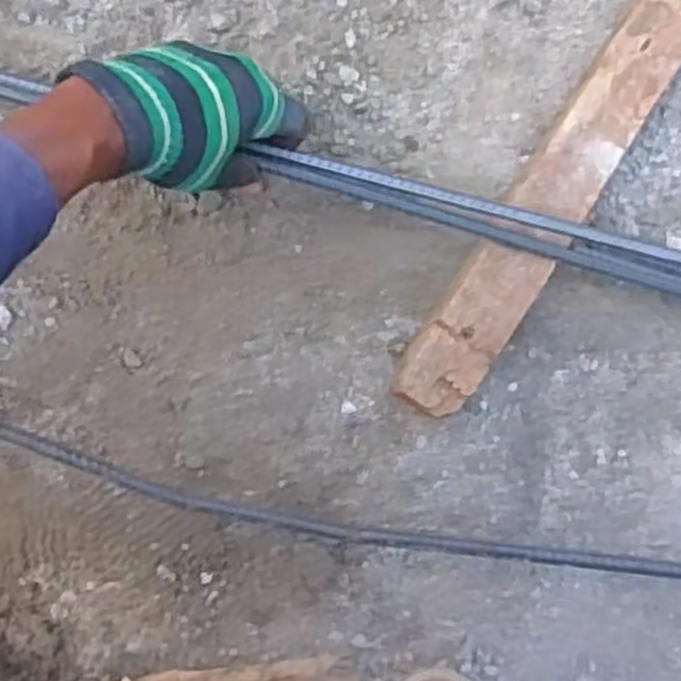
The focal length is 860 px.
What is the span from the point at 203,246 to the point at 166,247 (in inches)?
1.02

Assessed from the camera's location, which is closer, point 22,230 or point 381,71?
point 22,230

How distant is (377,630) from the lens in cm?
61.7

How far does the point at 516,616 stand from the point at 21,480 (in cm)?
35.7

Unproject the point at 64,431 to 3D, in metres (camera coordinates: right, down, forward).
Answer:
(-0.194, 0.064, 0.600)

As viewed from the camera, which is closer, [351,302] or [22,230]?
[22,230]

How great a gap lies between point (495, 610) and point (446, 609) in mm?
34

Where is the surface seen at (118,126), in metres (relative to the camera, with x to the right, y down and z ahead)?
(-0.117, -0.113, 0.446)

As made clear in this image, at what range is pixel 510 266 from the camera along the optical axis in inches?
23.43

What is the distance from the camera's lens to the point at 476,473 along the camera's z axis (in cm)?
62.0

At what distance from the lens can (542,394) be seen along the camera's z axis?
62.6 cm

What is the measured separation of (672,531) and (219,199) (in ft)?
1.317

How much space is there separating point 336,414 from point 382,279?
0.103 meters

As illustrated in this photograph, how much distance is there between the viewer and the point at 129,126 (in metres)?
0.452

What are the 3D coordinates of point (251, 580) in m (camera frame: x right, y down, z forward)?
(-0.063, 0.170, 0.614)

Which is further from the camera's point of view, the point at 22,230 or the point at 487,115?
the point at 487,115

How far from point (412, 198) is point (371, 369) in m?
0.126

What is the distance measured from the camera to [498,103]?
64.8 cm

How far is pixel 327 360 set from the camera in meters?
0.622

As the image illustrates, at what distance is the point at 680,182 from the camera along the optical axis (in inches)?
25.41

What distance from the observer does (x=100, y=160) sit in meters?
0.436
